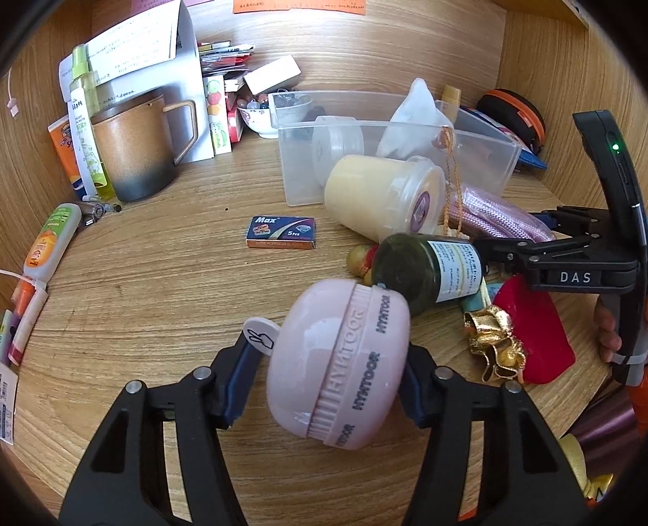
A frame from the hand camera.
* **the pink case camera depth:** 3 inches
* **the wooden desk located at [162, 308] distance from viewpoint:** 5 inches
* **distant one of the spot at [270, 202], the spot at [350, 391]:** the spot at [270, 202]
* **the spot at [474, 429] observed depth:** 3 inches
